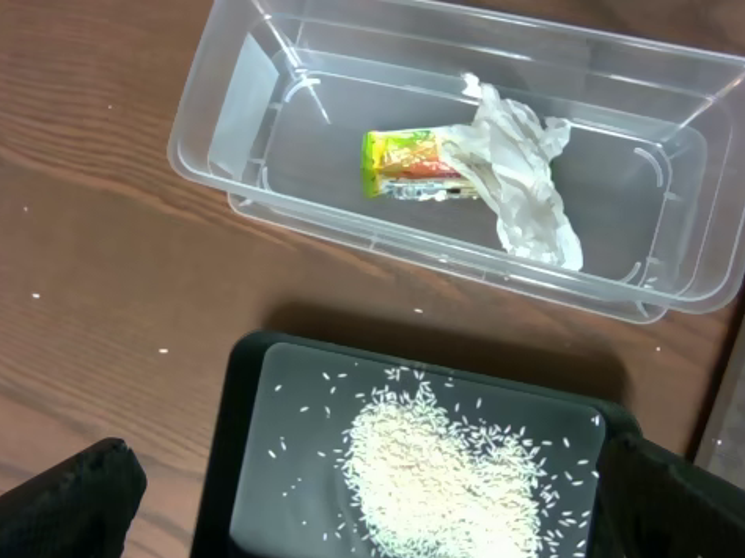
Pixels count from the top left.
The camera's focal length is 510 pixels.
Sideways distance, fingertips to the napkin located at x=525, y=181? right by 10.1cm
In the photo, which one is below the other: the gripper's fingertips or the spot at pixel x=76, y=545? the spot at pixel x=76, y=545
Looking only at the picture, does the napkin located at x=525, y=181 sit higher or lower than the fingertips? higher
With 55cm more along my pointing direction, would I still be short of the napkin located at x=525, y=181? no
